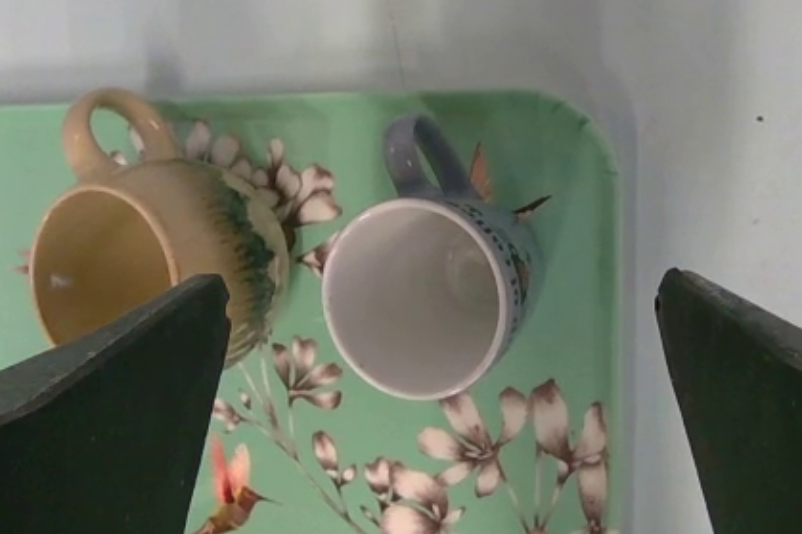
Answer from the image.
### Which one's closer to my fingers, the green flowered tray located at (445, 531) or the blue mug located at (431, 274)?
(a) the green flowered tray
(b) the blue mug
b

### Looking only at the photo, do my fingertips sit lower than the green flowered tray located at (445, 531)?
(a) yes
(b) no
b

